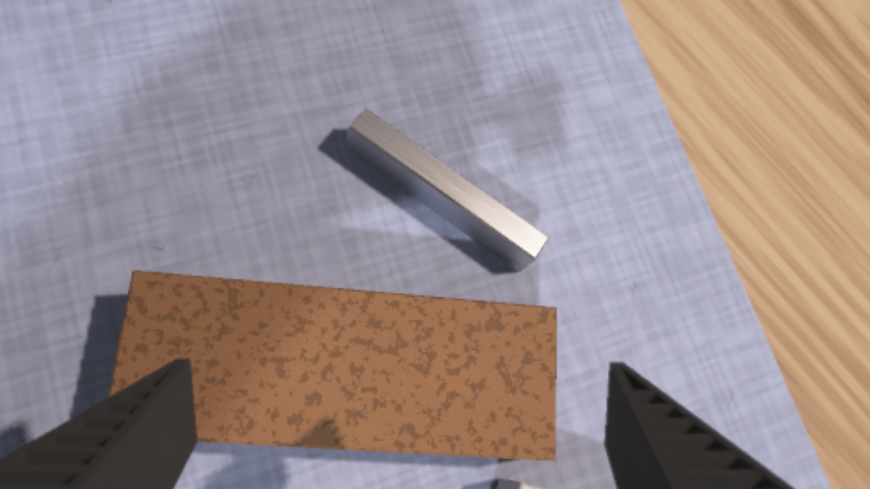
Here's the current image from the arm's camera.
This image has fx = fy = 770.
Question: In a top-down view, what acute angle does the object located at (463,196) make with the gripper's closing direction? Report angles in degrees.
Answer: 34

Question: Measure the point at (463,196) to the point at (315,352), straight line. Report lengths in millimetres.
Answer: 77

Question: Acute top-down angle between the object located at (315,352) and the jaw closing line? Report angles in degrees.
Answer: 3

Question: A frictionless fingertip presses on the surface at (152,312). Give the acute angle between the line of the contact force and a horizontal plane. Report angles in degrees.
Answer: 90

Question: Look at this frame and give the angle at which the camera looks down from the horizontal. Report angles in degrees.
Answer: 73

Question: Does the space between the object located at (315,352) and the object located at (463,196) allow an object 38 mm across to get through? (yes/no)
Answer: no

